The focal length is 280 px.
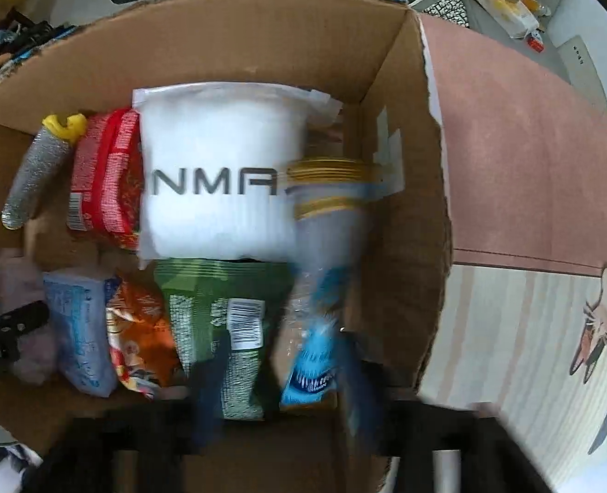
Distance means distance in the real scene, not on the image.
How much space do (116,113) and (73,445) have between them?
0.678ft

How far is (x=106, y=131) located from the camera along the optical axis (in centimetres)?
15.5

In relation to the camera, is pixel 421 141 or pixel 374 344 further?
pixel 374 344

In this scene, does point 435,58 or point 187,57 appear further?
point 435,58

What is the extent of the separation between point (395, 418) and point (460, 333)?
6.82 inches

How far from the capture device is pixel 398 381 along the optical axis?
0.085 metres

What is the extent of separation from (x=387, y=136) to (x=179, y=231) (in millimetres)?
119

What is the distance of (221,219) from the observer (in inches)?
5.35

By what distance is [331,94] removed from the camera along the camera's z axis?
6.94 inches

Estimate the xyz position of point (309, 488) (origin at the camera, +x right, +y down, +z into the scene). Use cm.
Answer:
(0.6, 13.7, 11.9)

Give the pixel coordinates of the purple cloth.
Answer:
[36,356]

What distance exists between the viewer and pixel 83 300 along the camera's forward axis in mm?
152

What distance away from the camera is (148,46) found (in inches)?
4.35

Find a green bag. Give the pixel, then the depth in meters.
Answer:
(218, 302), 0.144 meters

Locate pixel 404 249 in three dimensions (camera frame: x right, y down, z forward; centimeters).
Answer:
(4.3, 0.1, 11.7)

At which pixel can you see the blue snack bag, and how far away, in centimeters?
(320, 284), 14.4 centimeters

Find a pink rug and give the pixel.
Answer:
(541, 160)

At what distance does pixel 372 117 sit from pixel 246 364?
16.3cm

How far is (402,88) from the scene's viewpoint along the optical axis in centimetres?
10.9

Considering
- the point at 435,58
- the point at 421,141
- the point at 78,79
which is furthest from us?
the point at 435,58

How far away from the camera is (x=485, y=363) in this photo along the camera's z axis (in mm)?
208

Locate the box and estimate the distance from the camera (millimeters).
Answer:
(420, 146), 99 millimeters
